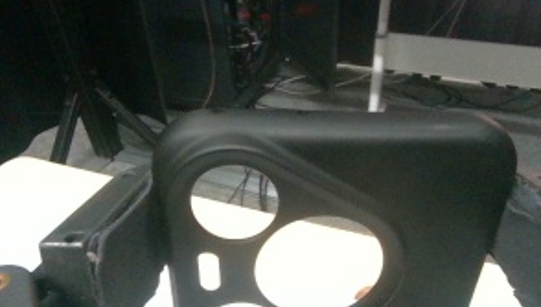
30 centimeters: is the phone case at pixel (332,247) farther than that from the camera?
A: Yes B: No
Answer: A
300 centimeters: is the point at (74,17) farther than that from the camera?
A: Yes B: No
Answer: B
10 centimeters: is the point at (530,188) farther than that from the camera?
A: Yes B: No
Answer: B
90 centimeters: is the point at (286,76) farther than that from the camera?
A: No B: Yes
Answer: B
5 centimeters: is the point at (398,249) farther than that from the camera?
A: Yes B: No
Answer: A
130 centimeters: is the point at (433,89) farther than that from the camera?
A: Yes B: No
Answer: A
